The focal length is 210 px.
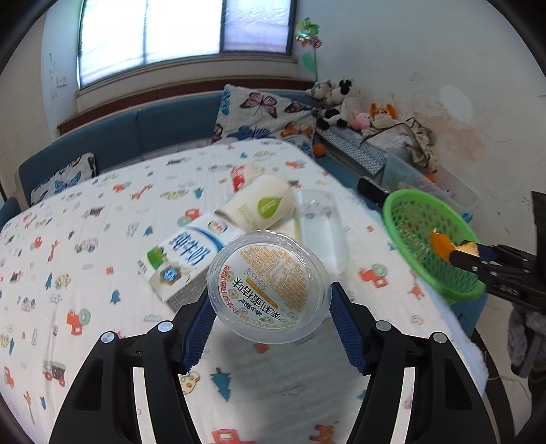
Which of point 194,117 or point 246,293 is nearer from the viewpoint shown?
point 246,293

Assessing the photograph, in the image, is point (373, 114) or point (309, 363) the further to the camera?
point (373, 114)

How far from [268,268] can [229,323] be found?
3.4cm

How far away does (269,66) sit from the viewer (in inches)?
57.90

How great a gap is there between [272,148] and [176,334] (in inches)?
18.99

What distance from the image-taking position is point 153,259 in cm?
18.0

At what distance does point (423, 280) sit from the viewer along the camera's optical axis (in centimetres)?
22.8

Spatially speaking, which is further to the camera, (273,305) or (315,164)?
(315,164)

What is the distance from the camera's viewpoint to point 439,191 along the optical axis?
1.787ft

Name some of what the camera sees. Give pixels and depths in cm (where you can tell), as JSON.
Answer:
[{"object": "milk carton", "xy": [184, 261], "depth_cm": 18.1}, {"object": "basket", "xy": [403, 212], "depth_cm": 40.7}, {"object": "clear round plastic cup", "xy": [268, 287]}, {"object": "paper cup", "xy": [261, 207], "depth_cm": 23.3}, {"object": "blue sofa", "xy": [137, 133], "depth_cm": 89.9}, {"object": "clear plastic bottle", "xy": [322, 232]}]

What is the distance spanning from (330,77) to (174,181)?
1.46m

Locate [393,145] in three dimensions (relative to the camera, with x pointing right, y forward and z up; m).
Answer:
(0.589, 0.838, 0.422)

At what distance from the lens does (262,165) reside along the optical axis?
0.41 meters

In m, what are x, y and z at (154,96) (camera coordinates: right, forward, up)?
(-0.780, 1.012, 0.897)

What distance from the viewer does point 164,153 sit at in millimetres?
1029

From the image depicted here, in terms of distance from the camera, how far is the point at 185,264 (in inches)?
7.05

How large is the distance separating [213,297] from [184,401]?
0.06 m

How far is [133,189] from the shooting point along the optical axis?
1.106ft
